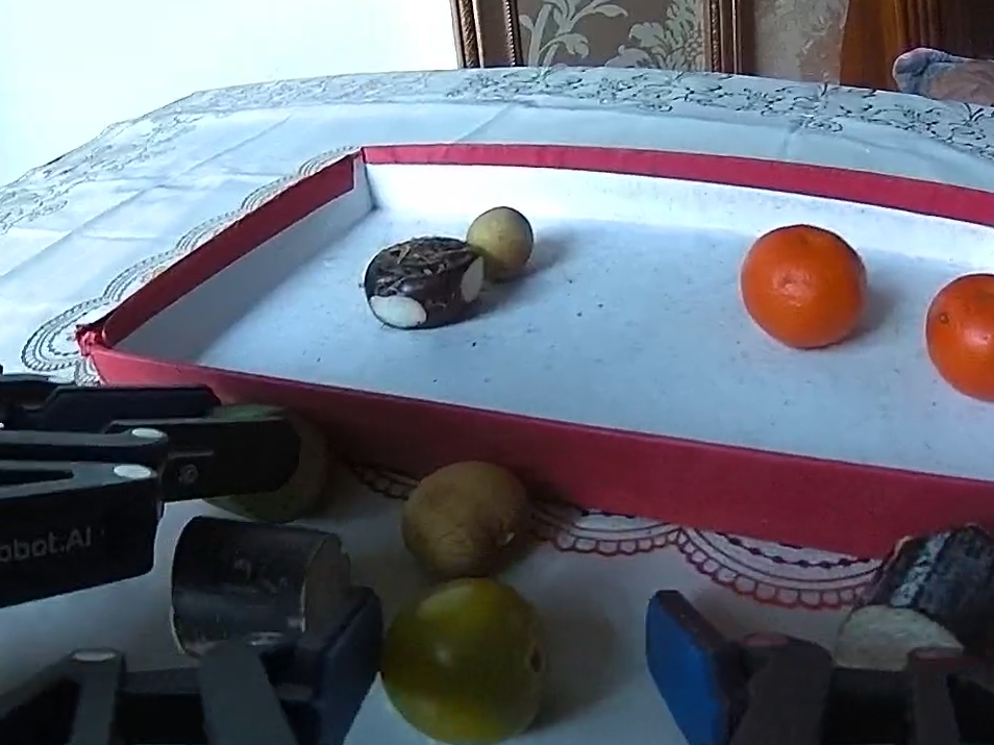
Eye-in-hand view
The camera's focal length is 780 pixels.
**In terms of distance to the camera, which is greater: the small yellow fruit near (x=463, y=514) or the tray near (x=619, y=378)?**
The tray

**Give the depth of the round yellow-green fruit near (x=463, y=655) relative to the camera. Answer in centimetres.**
Approx. 12.1 centimetres

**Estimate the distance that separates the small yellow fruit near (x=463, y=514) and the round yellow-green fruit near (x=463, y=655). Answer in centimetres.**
Approx. 5.8 centimetres

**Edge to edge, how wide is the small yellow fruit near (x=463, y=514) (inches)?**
Approx. 1.0 inches

